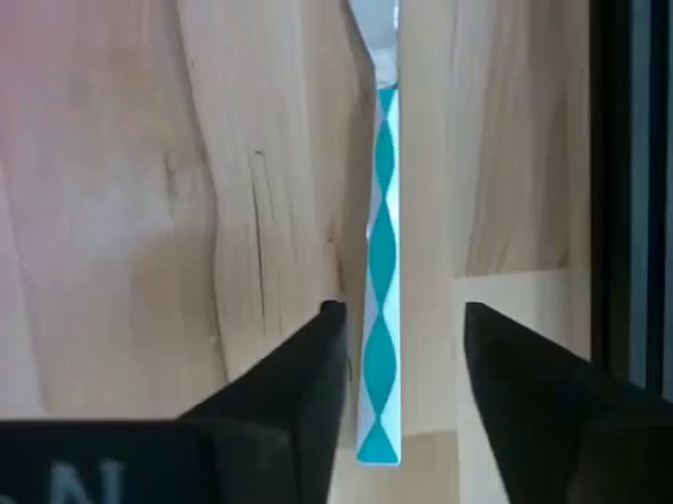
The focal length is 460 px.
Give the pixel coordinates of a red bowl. red bowl not found
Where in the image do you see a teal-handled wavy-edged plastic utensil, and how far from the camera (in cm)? (382, 266), 15 cm
